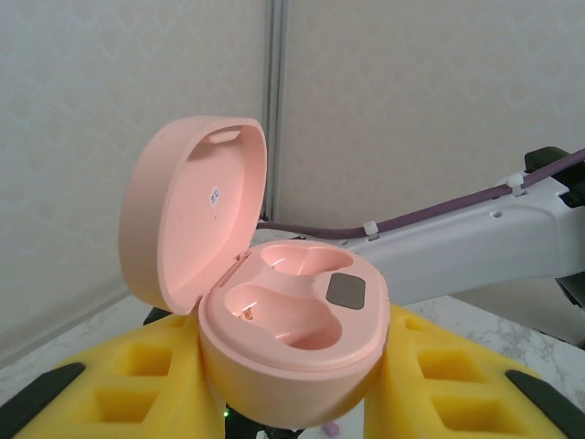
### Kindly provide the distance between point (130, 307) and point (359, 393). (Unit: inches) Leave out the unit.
24.5

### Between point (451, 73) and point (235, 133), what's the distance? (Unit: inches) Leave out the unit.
25.5

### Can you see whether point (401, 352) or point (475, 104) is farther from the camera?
point (475, 104)

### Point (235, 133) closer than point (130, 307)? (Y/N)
Y

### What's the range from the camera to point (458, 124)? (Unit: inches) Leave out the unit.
25.3

